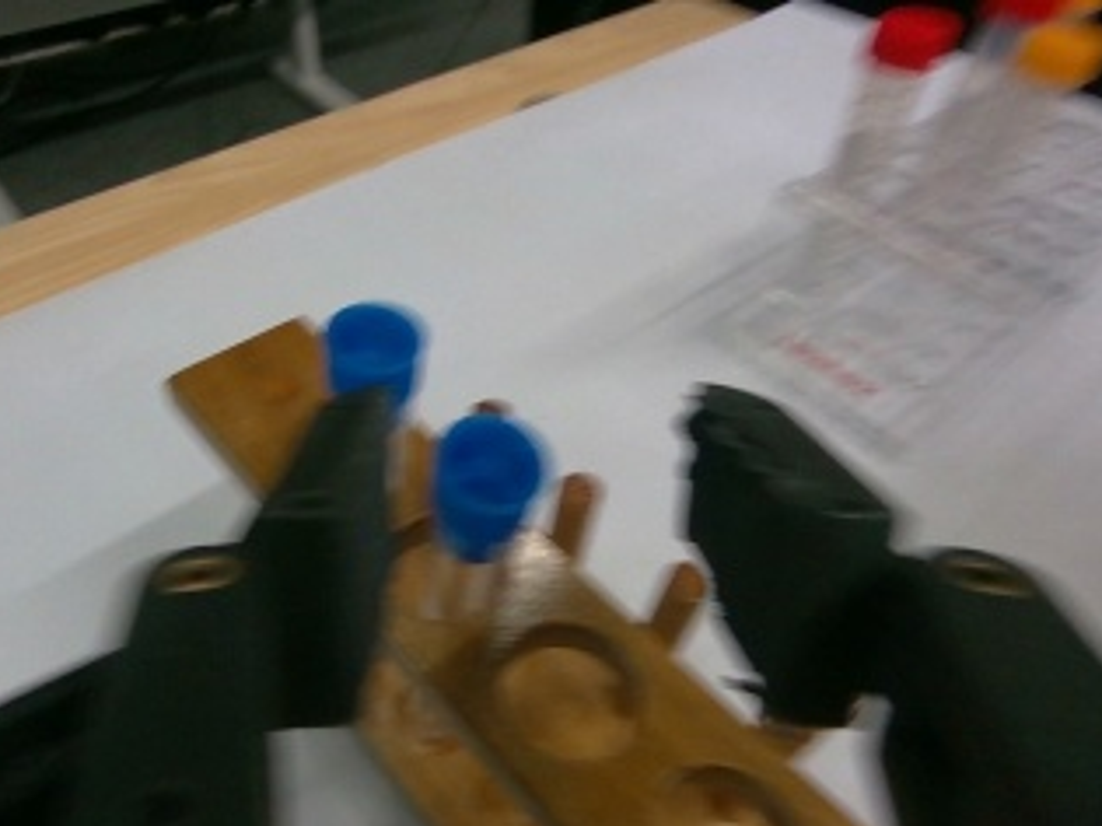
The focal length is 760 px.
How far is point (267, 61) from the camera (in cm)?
187.4
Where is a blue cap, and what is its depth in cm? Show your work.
Pixel: (491, 463)
Edge pixels: (488, 418), (488, 558)
Apparent size = 558 - 418 = 140 px
Actual size ≈ 2.0 cm
Distance = focal length · actual size / apparent size = 760 · 2.0 / 140 = 10.9 cm
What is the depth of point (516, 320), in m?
0.313
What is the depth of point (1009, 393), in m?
0.296
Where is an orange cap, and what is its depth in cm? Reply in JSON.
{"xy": [1068, 50], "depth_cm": 22.4}
